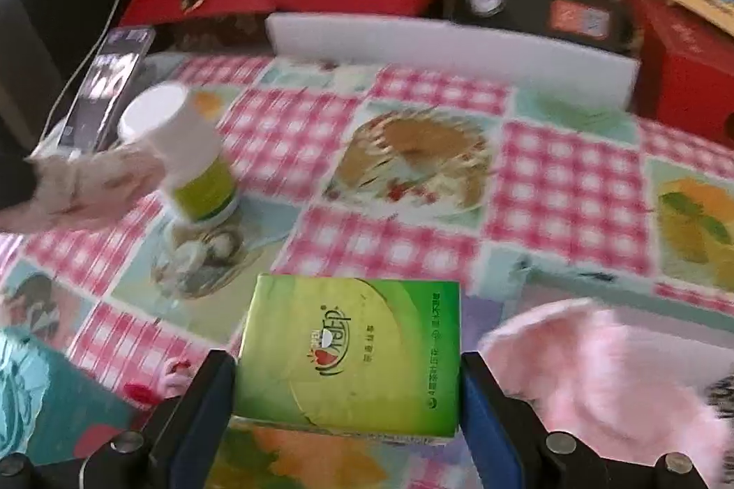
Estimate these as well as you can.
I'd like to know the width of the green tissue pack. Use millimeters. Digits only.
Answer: 62
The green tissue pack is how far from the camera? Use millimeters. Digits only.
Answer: 116
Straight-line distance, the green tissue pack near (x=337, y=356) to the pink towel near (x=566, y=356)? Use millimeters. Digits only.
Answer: 112
